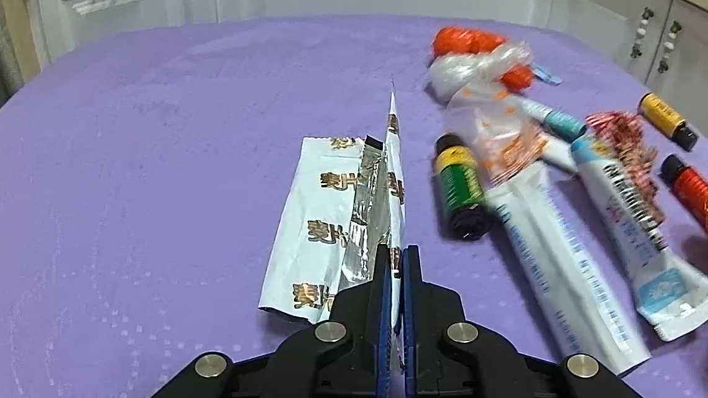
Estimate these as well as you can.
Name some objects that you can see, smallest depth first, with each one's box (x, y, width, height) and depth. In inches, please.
- white toothpaste tube: [486, 162, 164, 212], 5.1 in
- green bottle: [435, 133, 56, 107], 7.2 in
- clear plastic bag: [446, 79, 99, 106], 8.9 in
- red plastic wrapper: [586, 111, 79, 111], 9.5 in
- clear plastic bag: [429, 42, 102, 60], 11.3 in
- orange plastic bag: [433, 26, 101, 66], 13.2 in

